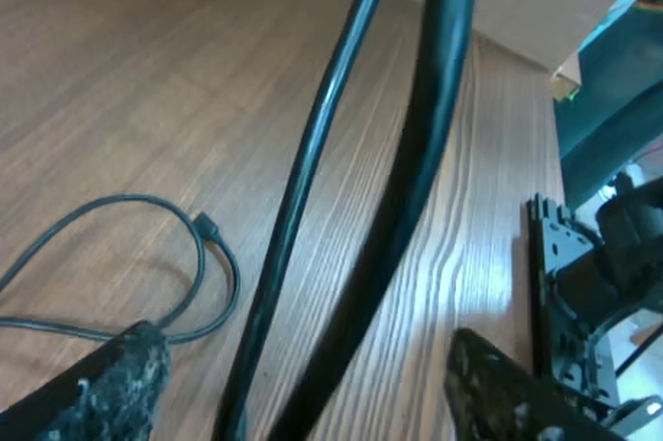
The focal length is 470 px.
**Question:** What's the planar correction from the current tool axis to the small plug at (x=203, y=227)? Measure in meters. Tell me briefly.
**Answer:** The gripper should go 0.092 meters left and 0.140 meters down.

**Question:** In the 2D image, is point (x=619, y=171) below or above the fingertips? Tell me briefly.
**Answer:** In the 2D image, point (x=619, y=171) is above the fingertips.

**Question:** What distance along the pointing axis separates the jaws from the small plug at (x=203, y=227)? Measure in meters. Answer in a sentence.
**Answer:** The remaining forward travel before the fingers are even with the small plug at (x=203, y=227) is 0.273 meters.

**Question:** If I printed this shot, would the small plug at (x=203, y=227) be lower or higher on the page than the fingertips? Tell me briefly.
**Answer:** In the shot, the small plug at (x=203, y=227) appears higher than the fingertips.

